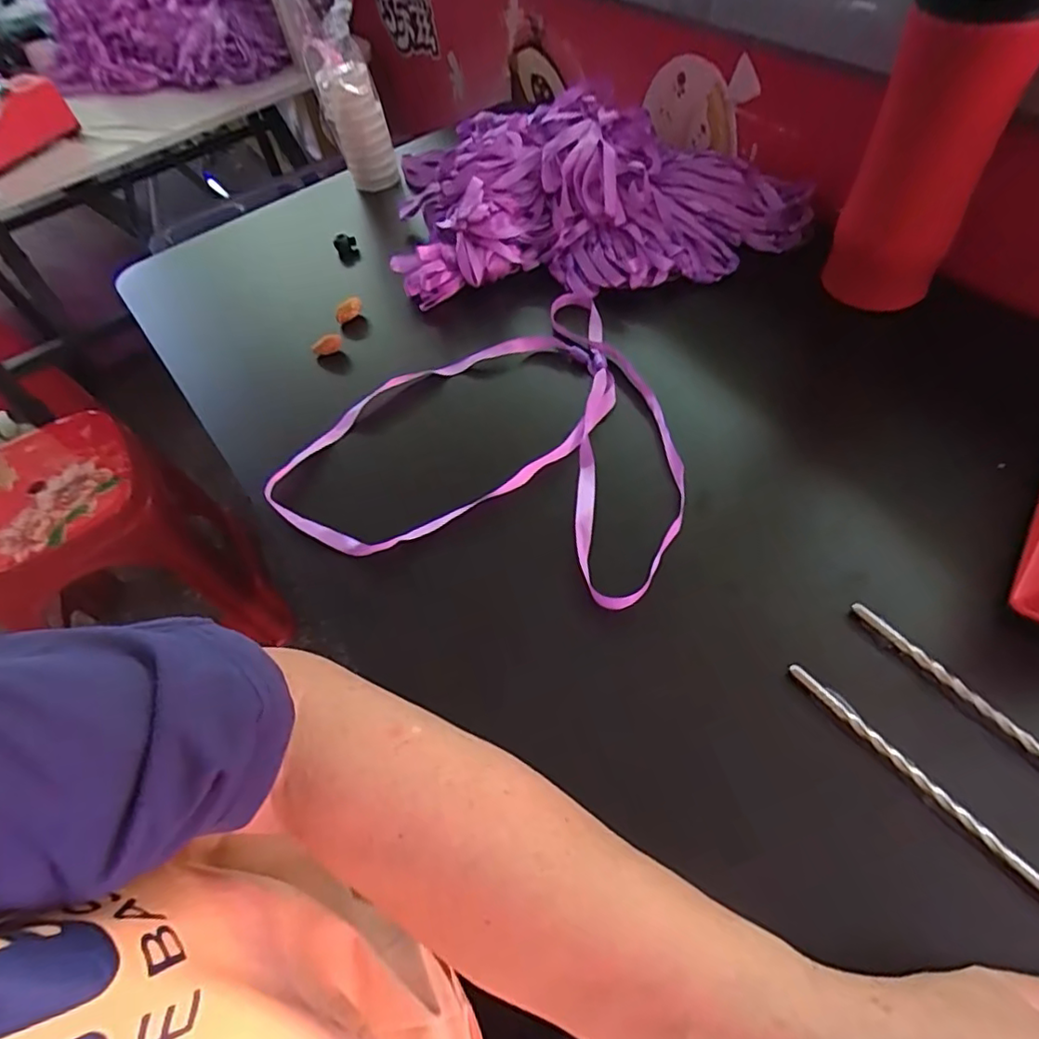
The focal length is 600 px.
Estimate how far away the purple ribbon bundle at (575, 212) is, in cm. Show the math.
Endpoints: (395, 257), (814, 217)
Physical span ≈ 35.9 cm
Span in the image = √((814 - 395)² + (257 - 217)²) = 421 px
Distance = focal length · physical span / span in the image = 600 · 35.9 / 421 = 51.2 cm
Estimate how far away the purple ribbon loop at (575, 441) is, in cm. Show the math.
Endpoints: (262, 491), (686, 488)
Physical span ≈ 29.1 cm
Span in the image = √((686 - 262)² + (491 - 488)²) = 424 px
Distance = focal length · physical span / span in the image = 600 · 29.1 / 424 = 41.2 cm
